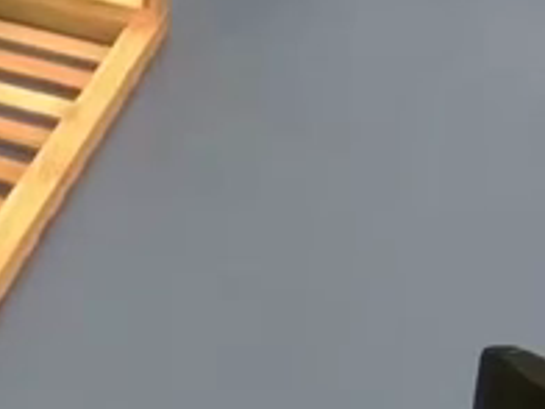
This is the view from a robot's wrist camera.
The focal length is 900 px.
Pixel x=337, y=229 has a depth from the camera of 43.3 cm.
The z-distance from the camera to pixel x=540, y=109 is 52.0 cm.
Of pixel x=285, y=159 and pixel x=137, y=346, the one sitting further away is pixel x=285, y=159.
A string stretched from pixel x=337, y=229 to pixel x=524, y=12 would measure 23.7 cm.
